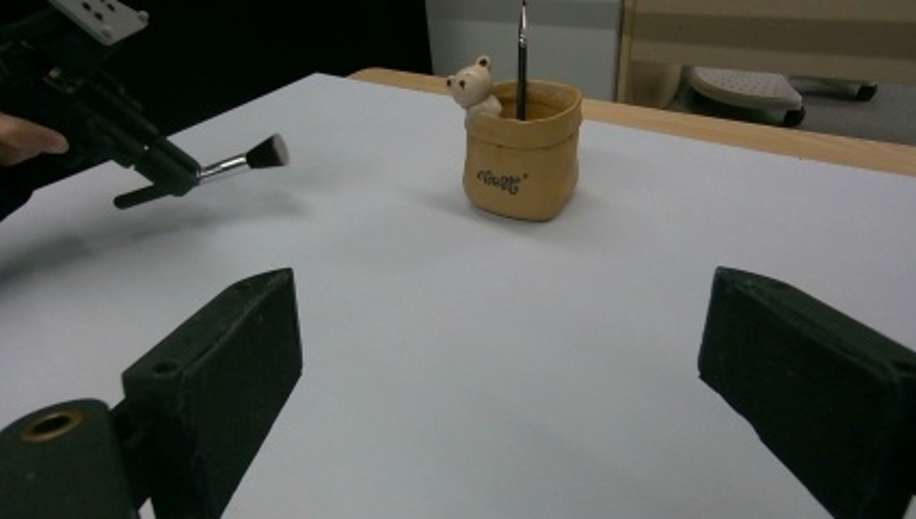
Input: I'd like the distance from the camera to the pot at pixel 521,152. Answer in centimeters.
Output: Relative to the camera, the pot at pixel 521,152 sits at a depth of 30.0 centimeters.
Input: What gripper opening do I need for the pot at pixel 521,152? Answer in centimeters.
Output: The physical width of the pot at pixel 521,152 comes out to 7.4 centimeters.
